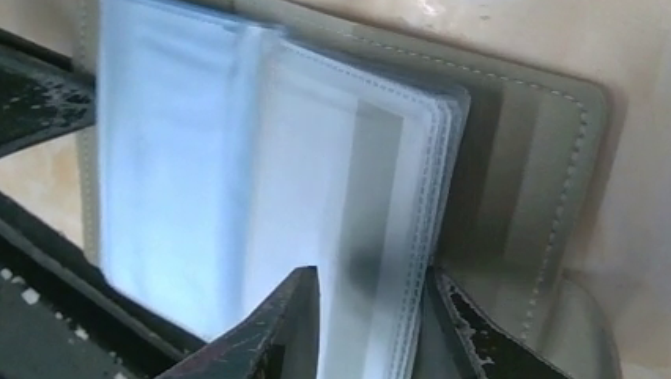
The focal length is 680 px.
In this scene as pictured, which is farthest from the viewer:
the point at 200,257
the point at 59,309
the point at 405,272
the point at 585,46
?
the point at 59,309

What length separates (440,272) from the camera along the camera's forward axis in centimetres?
13.4

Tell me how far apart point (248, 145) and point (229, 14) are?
3.3 cm

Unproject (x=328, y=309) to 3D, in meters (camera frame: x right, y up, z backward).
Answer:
(-0.001, -0.029, -0.168)

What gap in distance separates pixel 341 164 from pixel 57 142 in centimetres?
14.2

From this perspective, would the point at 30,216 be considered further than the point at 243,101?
Yes

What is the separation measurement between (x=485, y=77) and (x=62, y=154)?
0.172 meters

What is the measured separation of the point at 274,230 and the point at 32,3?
13.2cm

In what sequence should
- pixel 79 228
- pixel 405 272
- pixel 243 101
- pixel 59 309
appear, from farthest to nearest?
pixel 59 309
pixel 79 228
pixel 243 101
pixel 405 272

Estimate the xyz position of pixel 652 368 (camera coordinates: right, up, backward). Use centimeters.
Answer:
(6.6, -3.7, -13.6)

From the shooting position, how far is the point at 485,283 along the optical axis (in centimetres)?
15.3

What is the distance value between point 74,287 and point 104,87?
11.6cm

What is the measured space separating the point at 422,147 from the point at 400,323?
42 mm

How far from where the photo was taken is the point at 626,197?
0.130 m

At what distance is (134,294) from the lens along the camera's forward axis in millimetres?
224

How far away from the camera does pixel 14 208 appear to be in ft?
0.985

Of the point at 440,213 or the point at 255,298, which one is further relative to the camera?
the point at 255,298

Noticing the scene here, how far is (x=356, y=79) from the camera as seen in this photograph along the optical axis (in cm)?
14.6

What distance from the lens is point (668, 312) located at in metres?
0.131

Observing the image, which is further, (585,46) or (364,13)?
(364,13)

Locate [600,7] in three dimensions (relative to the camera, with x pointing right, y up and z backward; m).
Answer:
(0.050, 0.034, -0.124)

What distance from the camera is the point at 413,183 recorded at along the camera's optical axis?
142 mm

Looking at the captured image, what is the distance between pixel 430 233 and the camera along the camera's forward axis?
14.5 cm
